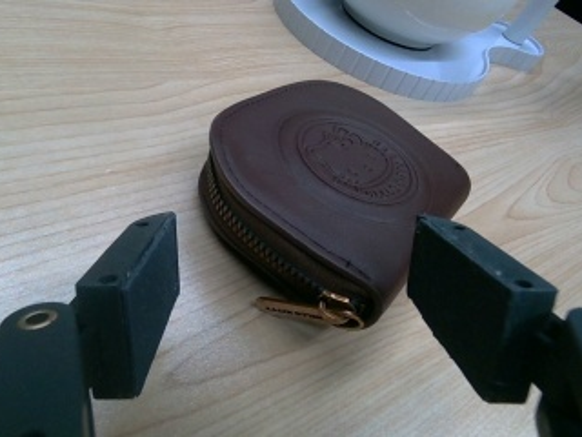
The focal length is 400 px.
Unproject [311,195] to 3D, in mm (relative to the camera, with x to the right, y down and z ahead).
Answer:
(6, -7, 130)

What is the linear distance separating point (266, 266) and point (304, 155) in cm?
4.2

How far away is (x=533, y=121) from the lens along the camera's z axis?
306mm

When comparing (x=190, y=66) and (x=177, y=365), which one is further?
(x=190, y=66)

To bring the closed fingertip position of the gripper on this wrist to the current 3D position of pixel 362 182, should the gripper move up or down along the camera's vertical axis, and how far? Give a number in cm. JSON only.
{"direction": "up", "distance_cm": 2.0}

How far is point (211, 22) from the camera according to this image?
0.783ft

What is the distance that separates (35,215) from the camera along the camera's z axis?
0.401ft

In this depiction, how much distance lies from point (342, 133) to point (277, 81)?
0.264 feet

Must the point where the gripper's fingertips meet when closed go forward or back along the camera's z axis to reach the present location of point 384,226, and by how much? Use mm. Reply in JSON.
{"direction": "forward", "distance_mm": 18}

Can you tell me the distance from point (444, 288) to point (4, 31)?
210 millimetres

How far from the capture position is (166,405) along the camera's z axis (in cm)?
10.4

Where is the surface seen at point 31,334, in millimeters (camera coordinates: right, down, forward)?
(-40, 18, 57)

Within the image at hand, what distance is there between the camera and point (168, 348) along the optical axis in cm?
11.3

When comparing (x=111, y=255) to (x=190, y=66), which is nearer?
(x=111, y=255)

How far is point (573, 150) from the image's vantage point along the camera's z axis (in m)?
0.30

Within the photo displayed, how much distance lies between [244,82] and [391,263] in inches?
5.35

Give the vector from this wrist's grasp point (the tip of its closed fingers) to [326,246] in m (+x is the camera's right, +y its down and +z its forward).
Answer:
(0.011, 0.001, 0.004)

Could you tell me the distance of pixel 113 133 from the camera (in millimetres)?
156

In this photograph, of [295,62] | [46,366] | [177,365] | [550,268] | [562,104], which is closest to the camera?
[46,366]

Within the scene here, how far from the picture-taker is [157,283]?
0.08 meters

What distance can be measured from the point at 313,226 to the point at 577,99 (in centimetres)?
36.4

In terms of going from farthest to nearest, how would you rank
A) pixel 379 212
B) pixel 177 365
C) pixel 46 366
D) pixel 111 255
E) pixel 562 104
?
pixel 562 104
pixel 379 212
pixel 177 365
pixel 111 255
pixel 46 366

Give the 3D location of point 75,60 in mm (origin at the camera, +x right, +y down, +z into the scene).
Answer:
(-100, -73, 174)

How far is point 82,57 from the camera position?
7.00 inches

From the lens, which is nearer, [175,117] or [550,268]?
[175,117]

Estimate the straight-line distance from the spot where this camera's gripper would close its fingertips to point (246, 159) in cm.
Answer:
3.4

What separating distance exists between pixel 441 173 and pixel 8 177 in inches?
6.42
